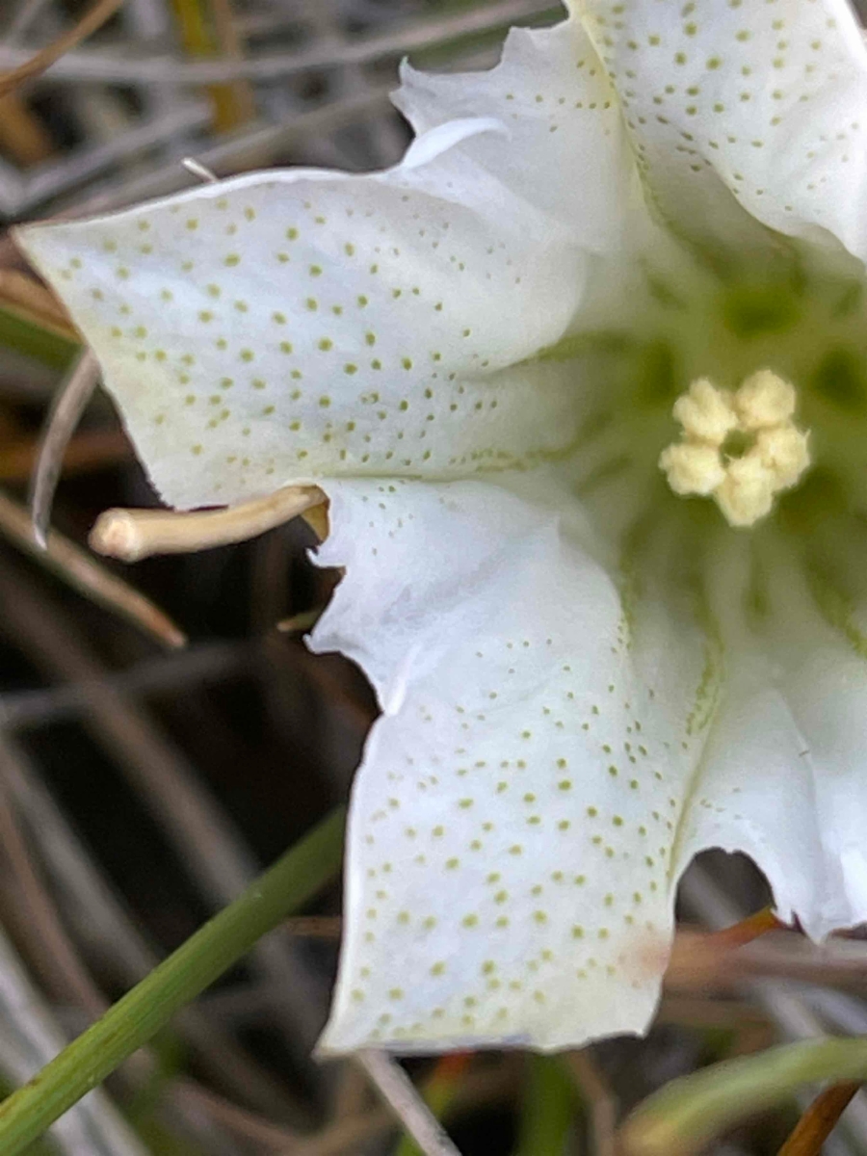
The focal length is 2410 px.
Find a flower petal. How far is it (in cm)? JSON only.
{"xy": [503, 773], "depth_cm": 7.9}
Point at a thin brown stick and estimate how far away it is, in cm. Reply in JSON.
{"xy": [197, 525], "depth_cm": 7.5}
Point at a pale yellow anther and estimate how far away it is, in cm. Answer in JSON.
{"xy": [729, 466], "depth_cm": 9.3}
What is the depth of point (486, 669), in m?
0.082
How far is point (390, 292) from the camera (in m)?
0.079
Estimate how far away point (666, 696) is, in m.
0.091
